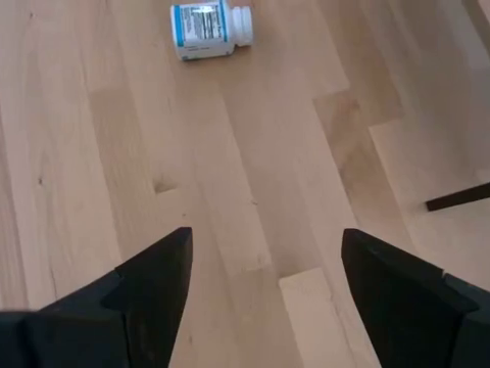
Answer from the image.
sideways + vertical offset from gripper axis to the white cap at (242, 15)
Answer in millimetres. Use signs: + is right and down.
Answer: -7, -97
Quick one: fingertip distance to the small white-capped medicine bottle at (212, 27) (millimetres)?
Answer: 293
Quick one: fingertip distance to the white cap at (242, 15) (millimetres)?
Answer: 303
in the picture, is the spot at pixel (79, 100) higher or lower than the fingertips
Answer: higher
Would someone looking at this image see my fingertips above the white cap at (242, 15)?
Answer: no
